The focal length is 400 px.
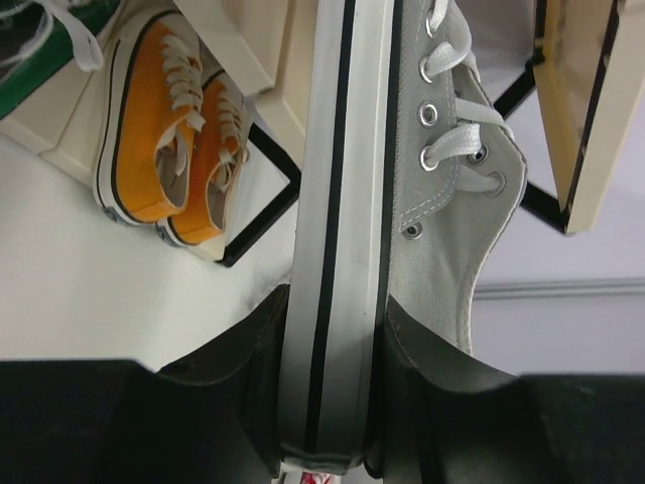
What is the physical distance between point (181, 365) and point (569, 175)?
13.69 inches

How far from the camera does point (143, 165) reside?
337 millimetres

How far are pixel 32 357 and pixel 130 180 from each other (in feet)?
0.53

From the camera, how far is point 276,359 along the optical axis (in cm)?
10.6

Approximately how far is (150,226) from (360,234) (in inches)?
15.42

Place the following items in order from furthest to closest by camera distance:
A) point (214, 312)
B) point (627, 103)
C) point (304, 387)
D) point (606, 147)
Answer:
1. point (214, 312)
2. point (606, 147)
3. point (627, 103)
4. point (304, 387)

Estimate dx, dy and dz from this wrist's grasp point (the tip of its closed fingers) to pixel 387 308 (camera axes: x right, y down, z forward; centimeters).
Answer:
(1.6, 0.0, -3.7)

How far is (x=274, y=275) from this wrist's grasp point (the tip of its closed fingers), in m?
0.54

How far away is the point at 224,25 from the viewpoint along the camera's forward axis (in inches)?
8.08

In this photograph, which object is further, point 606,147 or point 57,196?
point 57,196

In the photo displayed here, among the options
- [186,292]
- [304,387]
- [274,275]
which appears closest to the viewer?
[304,387]

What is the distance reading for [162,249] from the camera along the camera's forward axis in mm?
452

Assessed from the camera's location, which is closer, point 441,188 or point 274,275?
point 441,188

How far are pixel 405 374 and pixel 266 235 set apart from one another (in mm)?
607

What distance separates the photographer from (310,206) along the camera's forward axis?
10.6cm

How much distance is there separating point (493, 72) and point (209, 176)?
14.92 inches

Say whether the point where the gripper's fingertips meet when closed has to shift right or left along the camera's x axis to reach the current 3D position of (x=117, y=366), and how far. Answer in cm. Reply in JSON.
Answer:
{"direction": "left", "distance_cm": 2.2}

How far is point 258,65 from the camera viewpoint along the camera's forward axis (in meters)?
0.23

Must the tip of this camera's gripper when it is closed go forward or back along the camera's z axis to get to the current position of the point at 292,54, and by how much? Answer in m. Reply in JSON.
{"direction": "forward", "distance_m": 0.125}

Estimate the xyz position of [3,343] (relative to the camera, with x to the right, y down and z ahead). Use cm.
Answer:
(-24.6, 7.6, 29.6)

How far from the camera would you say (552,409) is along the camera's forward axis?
0.108 feet

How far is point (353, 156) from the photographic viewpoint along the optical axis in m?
0.11

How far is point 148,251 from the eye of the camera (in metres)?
0.43

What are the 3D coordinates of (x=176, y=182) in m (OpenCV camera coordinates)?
(-0.141, -0.057, 0.367)

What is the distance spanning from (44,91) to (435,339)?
36.9cm

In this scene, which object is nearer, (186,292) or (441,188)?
(441,188)

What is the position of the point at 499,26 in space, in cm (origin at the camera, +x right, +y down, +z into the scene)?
(20.0, -25.1, 45.3)
